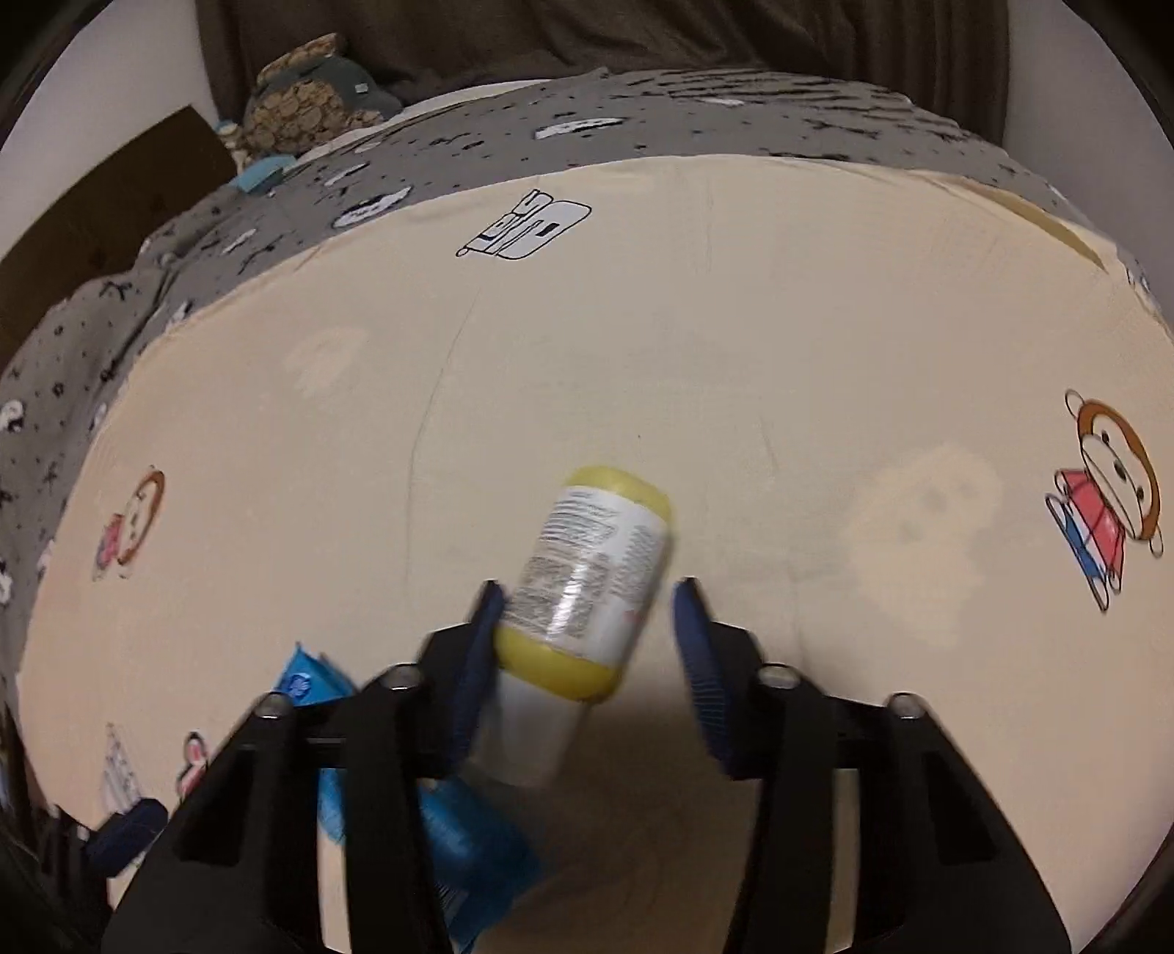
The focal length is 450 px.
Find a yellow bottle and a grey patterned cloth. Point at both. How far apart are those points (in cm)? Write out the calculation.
Yellow bottle: pixel (569, 627), depth ≈ 9.5 cm
Grey patterned cloth: pixel (458, 157), depth ≈ 38.0 cm
Offset across the image ≈ 40.4 cm
Depth offset = 38.0 − 9.5 = 28.5 cm
Straight-line distance = √(offset across the image² + depth offset²) = √(40.4² + 28.5²) = 49.4 cm
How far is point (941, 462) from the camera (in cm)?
12.1
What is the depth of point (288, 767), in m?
0.05
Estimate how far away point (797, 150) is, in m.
0.27
